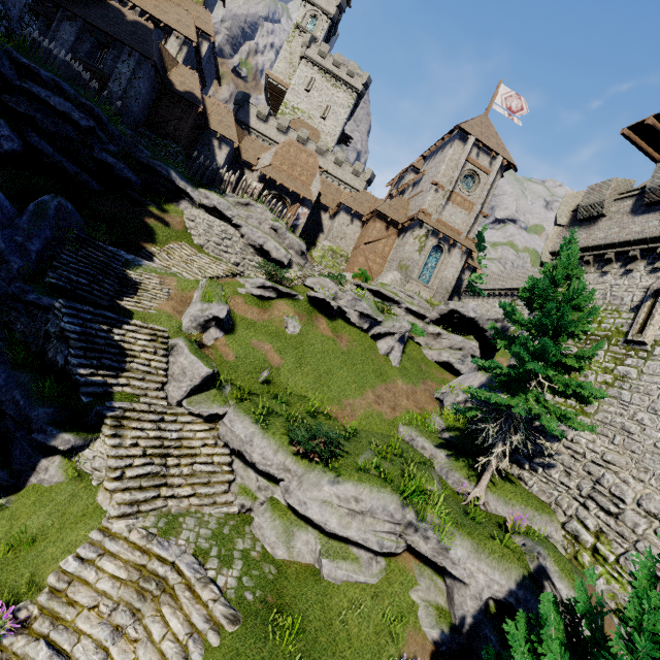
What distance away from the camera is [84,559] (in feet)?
25.5

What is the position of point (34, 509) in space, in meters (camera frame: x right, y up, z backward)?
(-7.87, -4.79, -8.79)

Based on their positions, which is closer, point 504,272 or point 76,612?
point 76,612

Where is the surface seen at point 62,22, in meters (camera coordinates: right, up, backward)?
(-18.39, 21.15, -22.67)

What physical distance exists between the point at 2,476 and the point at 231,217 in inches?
765

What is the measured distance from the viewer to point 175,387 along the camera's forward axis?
1266 cm

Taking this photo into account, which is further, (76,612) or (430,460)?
(430,460)

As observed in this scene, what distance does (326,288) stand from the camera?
2034 cm

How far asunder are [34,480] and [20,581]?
2.69 m

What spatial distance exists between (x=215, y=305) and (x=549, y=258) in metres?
17.8

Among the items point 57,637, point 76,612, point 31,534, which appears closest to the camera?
point 57,637

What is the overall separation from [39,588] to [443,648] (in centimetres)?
953

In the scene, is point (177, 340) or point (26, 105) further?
point (26, 105)

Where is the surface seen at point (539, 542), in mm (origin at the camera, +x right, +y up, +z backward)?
(5952, -6040, -9359)

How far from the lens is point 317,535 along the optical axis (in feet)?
31.9

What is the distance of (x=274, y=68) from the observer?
172 feet

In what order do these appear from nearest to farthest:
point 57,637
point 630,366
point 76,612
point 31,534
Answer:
point 57,637, point 76,612, point 31,534, point 630,366

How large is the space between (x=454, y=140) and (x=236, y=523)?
3393 centimetres

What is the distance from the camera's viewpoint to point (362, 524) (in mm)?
9242

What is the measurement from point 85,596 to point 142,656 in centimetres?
186

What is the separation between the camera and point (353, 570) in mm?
8867

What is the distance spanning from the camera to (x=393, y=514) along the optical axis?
9352 millimetres

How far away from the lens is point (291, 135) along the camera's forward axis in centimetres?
4628
